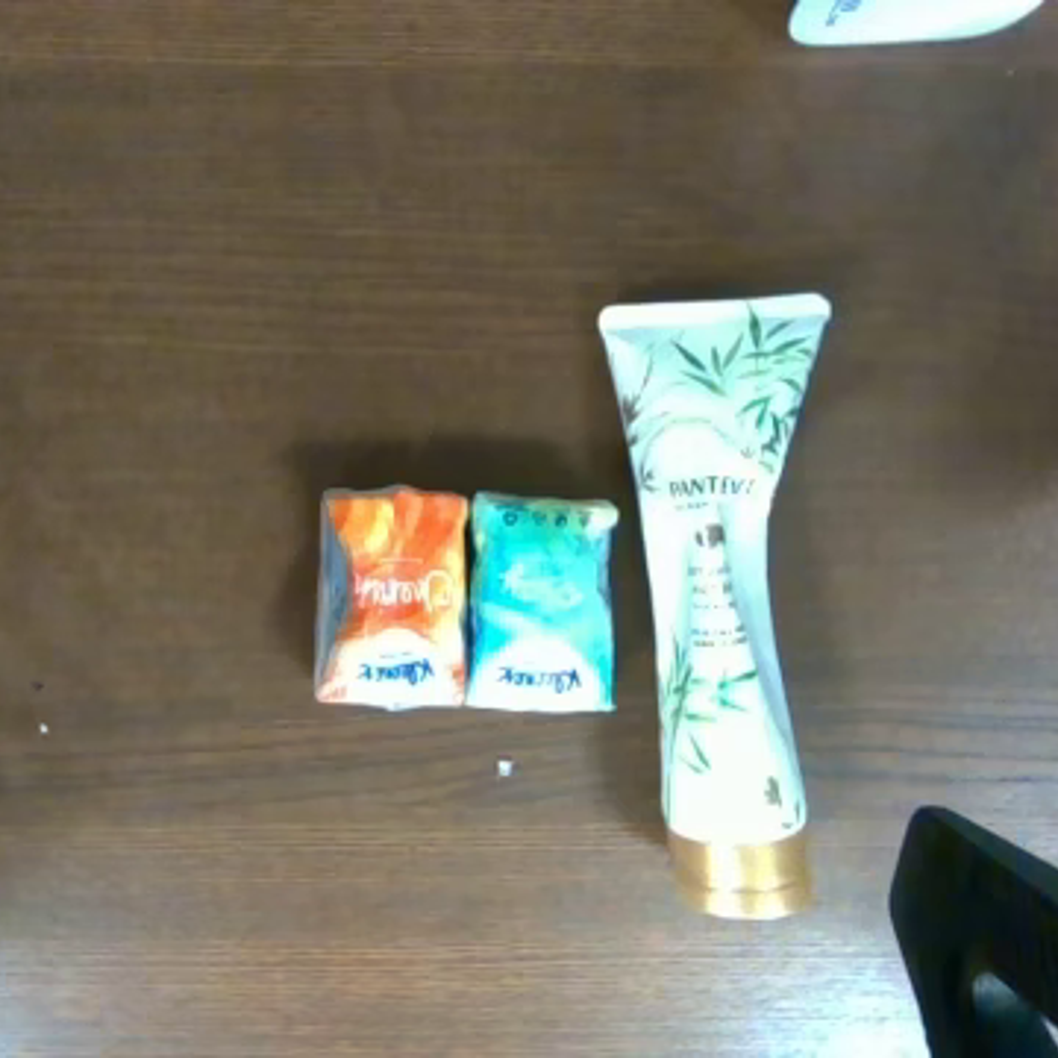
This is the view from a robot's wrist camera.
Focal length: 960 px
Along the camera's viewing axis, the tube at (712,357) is three hundred twenty-three millimetres out.
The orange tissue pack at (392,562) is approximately fifty-one millimetres in width.
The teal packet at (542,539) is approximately forty-seven millimetres in width.
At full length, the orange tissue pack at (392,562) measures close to seventy-five millimetres.
